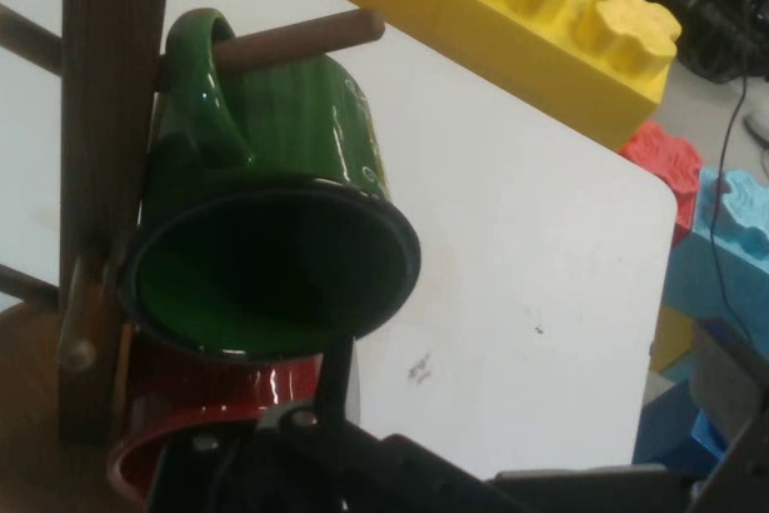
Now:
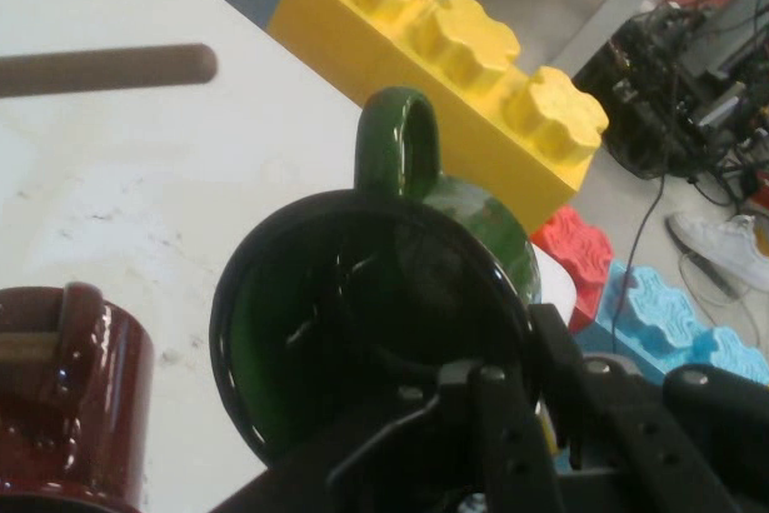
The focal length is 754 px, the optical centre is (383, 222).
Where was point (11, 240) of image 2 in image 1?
hidden
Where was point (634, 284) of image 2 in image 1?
[727, 189]
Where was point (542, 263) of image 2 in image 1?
[637, 177]
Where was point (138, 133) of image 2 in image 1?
hidden
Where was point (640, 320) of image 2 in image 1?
[739, 224]
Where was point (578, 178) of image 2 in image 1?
[658, 90]
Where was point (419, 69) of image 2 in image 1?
[482, 6]
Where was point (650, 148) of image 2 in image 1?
[722, 50]
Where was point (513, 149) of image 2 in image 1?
[587, 71]
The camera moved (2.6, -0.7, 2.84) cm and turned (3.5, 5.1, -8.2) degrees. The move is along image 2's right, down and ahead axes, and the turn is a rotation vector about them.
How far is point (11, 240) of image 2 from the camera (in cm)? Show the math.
In image 1: hidden, so can't triangulate
Depth ≈ 44.4 cm
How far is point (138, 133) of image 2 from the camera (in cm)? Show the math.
In image 1: hidden, so can't triangulate
Depth ≈ 53.3 cm
